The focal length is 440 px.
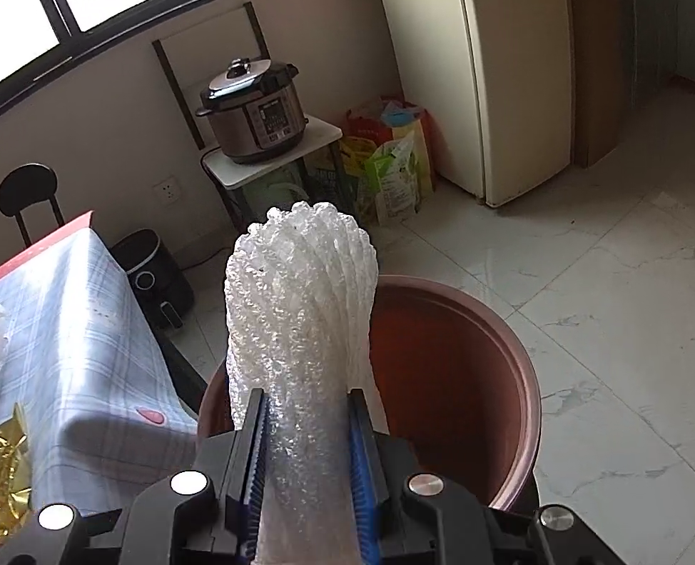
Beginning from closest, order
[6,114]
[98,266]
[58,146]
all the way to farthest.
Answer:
[98,266]
[6,114]
[58,146]

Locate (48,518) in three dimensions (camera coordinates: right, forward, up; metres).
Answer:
(-0.051, 0.055, -0.041)

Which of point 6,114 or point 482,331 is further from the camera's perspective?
point 6,114

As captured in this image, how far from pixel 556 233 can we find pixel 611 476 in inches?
33.02

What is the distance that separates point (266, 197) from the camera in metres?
1.418

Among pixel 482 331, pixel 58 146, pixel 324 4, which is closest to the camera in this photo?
pixel 482 331

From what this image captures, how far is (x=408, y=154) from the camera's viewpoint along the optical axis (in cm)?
147.7

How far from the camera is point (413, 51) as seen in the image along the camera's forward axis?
137.9 cm

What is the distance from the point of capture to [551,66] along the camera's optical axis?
1.259m

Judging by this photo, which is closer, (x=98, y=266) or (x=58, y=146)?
(x=98, y=266)

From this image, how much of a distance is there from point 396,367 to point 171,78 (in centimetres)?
129.2

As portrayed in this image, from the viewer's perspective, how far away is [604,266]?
1234 mm

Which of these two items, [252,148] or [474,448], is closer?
[474,448]

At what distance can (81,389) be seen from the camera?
0.968 ft

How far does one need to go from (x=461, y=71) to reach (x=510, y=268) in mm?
636

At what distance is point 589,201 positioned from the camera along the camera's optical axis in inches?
57.39

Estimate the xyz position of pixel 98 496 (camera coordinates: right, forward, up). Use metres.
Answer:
(-0.168, 0.242, -0.149)

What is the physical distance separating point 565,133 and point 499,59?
0.506 metres

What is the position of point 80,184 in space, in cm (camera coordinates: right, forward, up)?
(-91.3, 128.8, 34.5)

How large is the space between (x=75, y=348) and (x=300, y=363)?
0.324 m

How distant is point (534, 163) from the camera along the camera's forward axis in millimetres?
1467

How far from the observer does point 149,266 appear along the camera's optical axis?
4.335 ft

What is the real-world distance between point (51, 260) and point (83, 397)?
344 mm
